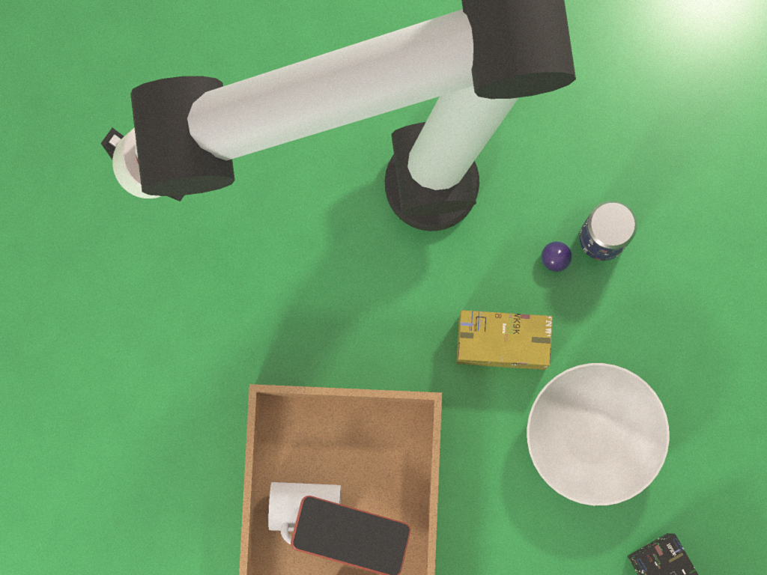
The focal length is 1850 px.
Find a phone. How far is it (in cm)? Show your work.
Position in the image: (350, 536)
Edge pixels: (296, 521), (405, 551)
Span in pixels = sqrt((405 - 296)^2 + (551 - 521)^2) = 113 px
Real span ≈ 15.4 cm
Depth = focal length * real span / span in pixels = 1850 * 15.4 / 113 = 252.1 cm
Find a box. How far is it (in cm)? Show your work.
Position in the image: (504, 340)
Edge pixels: (457, 337), (550, 343)
Span in pixels = sqrt((550 - 457)^2 + (343 - 337)^2) = 93 px
Real span ≈ 12.6 cm
Depth = focal length * real span / span in pixels = 1850 * 12.6 / 93 = 250.6 cm
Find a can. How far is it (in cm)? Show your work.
Position in the image: (608, 230)
Edge pixels: (589, 215), (626, 245)
Span in pixels = sqrt((626 - 589)^2 + (245 - 215)^2) = 48 px
Real span ≈ 6.4 cm
Depth = focal length * real span / span in pixels = 1850 * 6.4 / 48 = 246.7 cm
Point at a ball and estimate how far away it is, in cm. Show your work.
Position in the image: (556, 256)
Edge pixels: (541, 256), (571, 256)
Span in pixels = 571 - 541 = 30 px
Real span ≈ 4.2 cm
Depth = focal length * real span / span in pixels = 1850 * 4.2 / 30 = 259.0 cm
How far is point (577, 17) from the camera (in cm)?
263.4
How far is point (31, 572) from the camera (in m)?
2.538
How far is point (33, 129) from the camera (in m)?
2.616
